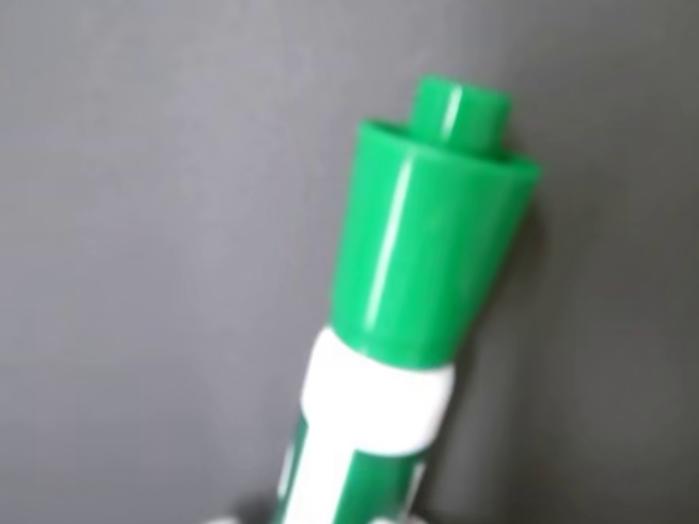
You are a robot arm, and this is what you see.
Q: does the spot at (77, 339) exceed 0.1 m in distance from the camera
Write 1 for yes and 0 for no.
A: 0
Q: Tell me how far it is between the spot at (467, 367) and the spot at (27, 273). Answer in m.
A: 0.064 m
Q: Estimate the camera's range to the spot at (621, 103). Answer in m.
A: 0.055 m
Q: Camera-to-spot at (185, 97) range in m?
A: 0.063 m
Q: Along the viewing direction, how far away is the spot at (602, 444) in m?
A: 0.070 m
